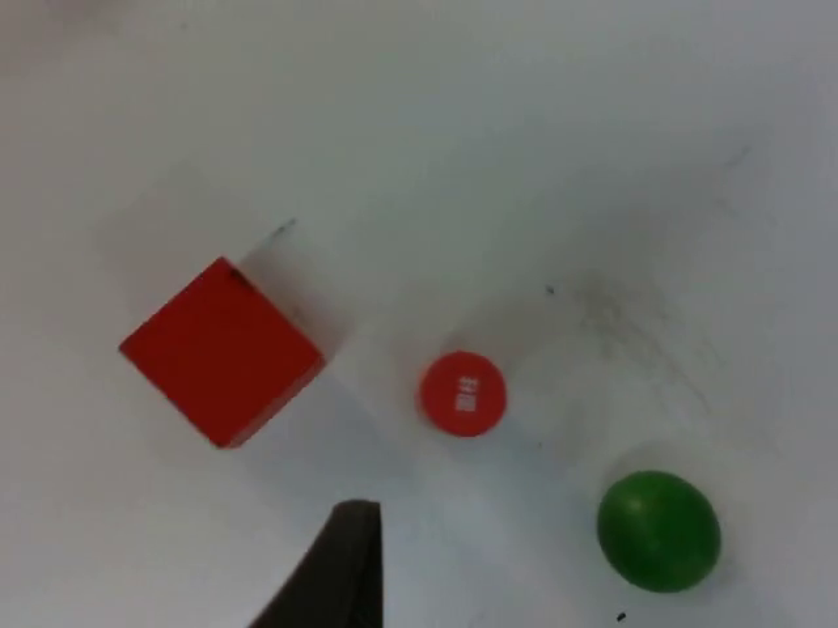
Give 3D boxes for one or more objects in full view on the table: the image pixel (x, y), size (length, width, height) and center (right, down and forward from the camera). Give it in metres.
green ball: [657, 530], [0.042, 0.039, 0.038], [0.085, 0.080, 0.298] m

